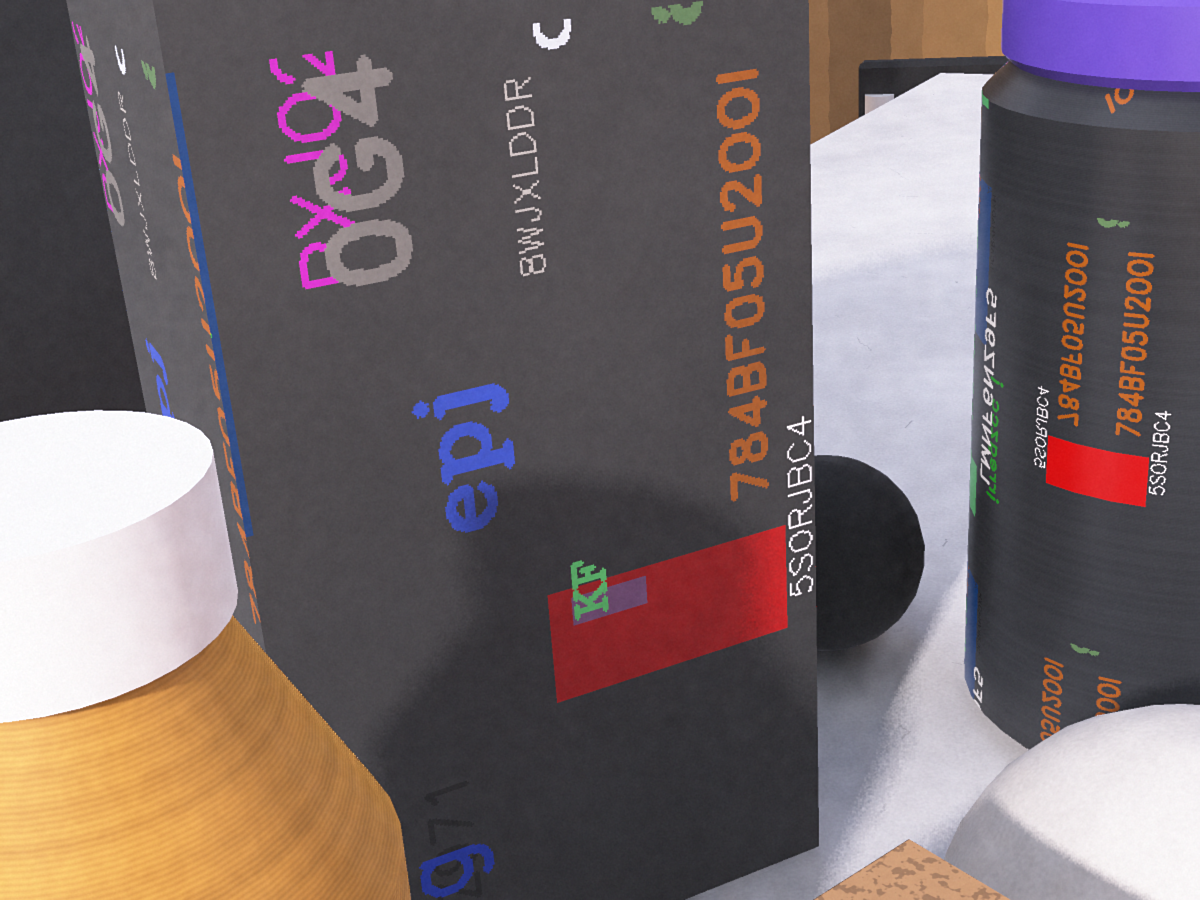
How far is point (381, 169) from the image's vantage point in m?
0.20

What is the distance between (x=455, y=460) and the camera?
0.718 ft

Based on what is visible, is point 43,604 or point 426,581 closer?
point 43,604

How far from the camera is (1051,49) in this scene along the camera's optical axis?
0.25 meters

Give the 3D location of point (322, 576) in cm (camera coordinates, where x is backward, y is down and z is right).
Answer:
(-21.5, 1.8, -3.9)

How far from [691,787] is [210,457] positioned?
0.502ft

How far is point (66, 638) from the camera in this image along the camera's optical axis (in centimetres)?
11.3

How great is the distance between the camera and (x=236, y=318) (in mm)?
198

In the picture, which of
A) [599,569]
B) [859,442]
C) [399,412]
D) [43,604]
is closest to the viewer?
[43,604]

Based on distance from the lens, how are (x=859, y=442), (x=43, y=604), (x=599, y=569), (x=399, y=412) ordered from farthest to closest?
(x=859, y=442) → (x=599, y=569) → (x=399, y=412) → (x=43, y=604)

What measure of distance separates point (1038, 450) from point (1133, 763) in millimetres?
92

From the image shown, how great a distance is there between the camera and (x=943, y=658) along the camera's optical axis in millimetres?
336

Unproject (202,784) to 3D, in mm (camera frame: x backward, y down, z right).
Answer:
(-122, 26, -31)

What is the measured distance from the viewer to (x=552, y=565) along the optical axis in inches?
9.14

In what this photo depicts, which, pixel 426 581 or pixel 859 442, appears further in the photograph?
pixel 859 442

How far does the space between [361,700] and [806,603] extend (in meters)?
0.08

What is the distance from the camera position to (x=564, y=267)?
0.22 metres

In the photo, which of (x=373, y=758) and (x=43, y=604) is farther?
(x=373, y=758)

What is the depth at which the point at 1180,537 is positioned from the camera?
0.26 meters

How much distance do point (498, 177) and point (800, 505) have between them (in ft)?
0.26

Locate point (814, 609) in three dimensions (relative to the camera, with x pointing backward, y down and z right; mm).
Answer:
(-259, 27, 36)

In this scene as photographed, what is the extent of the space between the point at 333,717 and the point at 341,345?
5.6 centimetres

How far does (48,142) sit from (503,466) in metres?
0.37
